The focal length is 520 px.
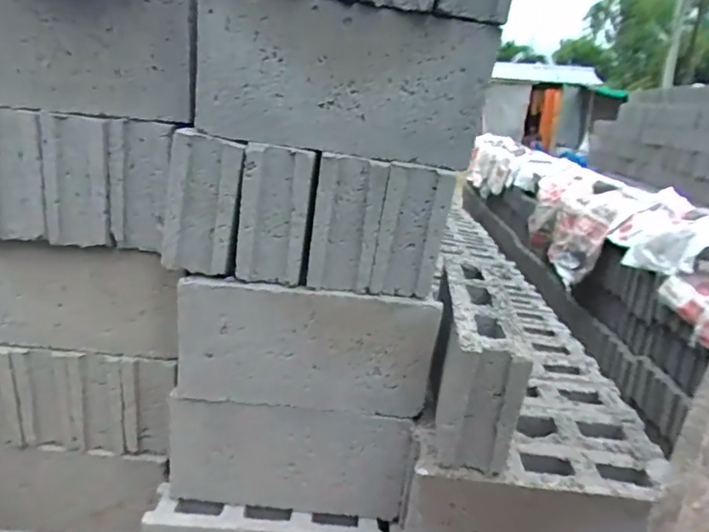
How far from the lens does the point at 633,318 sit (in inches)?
98.98

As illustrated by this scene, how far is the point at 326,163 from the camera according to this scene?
29.14 inches

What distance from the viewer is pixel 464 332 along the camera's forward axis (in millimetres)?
735

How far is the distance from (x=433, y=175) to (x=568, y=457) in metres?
0.493

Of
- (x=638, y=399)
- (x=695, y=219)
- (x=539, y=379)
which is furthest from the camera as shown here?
(x=638, y=399)

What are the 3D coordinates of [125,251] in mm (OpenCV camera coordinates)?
(-377, -24, 864)

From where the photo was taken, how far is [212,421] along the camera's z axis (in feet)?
2.858

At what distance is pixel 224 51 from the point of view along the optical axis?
709mm

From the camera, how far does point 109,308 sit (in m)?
0.891

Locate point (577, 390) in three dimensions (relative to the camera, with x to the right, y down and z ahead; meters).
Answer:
(0.436, 0.244, 1.026)

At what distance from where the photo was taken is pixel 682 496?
1.524ft

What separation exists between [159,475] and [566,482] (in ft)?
2.388

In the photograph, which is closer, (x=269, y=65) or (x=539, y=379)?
(x=269, y=65)

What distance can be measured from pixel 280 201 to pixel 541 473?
56.3 cm

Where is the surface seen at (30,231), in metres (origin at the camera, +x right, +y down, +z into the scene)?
(-0.515, -0.055, 0.832)

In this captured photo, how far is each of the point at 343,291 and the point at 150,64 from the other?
438 mm

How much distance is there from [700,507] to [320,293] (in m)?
0.519

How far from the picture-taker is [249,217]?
0.767 m

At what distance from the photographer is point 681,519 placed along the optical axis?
17.67 inches

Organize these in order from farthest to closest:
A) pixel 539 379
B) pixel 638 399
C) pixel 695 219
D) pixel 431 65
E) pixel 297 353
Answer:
pixel 638 399, pixel 695 219, pixel 539 379, pixel 297 353, pixel 431 65

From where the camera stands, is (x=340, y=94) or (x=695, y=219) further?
(x=695, y=219)

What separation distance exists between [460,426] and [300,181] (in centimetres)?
41.6

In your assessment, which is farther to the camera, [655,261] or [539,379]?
[655,261]
